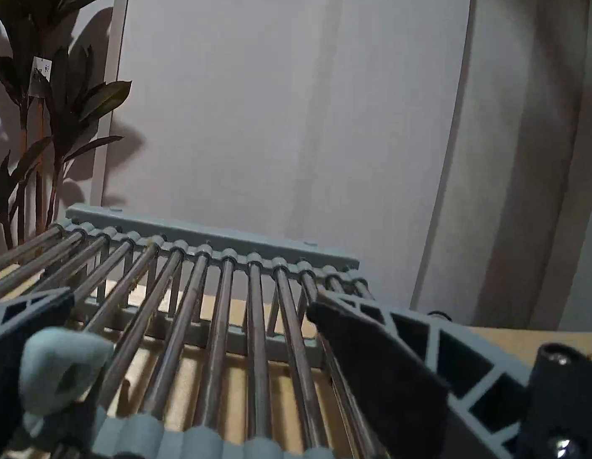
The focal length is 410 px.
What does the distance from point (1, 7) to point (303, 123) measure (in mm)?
1159

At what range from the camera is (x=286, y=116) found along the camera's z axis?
5.364ft

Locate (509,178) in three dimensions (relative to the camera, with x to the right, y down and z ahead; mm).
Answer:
(965, -216, 1916)

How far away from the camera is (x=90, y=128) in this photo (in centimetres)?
128.7

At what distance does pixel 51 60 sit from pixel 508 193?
6.424 ft

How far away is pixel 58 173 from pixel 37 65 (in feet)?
1.244

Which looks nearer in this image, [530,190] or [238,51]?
[238,51]

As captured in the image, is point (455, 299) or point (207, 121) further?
point (455, 299)

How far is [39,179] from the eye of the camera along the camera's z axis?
3.991 feet

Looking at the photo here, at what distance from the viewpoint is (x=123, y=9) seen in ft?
4.433

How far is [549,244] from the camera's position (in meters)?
2.047

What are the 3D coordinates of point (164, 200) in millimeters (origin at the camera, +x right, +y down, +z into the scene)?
(-526, -108, 1619)

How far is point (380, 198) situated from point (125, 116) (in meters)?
1.045

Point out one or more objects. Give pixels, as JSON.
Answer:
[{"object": "knife", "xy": [59, 372]}]

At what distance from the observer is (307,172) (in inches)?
63.35

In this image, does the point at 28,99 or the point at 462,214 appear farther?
the point at 462,214

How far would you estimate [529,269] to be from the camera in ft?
6.738

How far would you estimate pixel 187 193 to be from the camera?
1631mm
